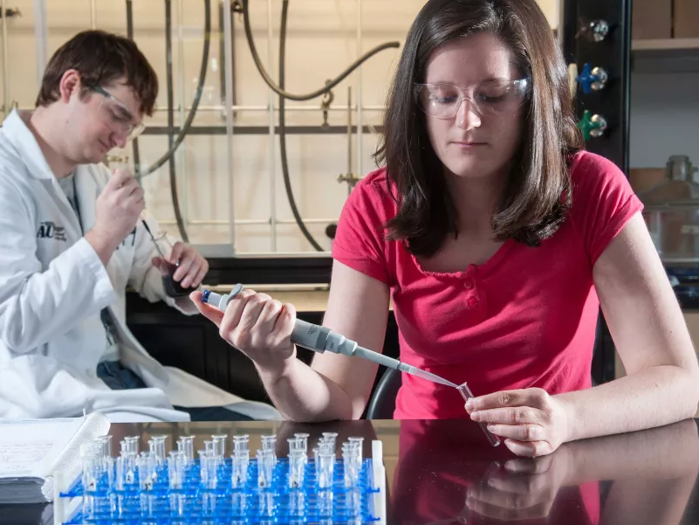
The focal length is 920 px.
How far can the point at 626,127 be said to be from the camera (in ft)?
8.25

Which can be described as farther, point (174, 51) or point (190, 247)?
point (174, 51)

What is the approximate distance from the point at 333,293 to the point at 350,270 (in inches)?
1.7

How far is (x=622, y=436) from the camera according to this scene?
109 centimetres

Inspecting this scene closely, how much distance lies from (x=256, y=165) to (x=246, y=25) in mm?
540

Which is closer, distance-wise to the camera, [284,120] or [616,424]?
[616,424]

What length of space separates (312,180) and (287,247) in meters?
0.29

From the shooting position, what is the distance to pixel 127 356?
2186 mm

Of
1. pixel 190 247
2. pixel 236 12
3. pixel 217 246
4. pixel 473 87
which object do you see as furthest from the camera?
pixel 236 12

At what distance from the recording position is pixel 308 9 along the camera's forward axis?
3.55 m

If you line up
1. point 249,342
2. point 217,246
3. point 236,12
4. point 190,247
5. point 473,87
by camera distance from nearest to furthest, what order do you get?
1. point 249,342
2. point 473,87
3. point 190,247
4. point 217,246
5. point 236,12

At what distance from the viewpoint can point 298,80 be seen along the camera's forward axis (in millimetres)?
3654

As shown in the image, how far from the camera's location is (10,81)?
3.18 meters

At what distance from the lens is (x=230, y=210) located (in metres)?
2.97

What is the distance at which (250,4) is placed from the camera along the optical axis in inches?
138

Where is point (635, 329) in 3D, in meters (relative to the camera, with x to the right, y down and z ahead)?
(0.39, 0.09, 1.26)

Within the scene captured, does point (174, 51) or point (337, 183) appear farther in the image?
point (337, 183)

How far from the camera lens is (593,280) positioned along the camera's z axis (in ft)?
4.39

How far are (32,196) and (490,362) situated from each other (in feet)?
3.66

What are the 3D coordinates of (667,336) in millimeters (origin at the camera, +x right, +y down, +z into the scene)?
(420, 98, 1226)

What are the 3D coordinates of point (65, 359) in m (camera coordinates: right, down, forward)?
(-0.61, 0.21, 1.97)

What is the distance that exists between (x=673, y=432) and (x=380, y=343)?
45 cm

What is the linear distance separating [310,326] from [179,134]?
2.05 meters
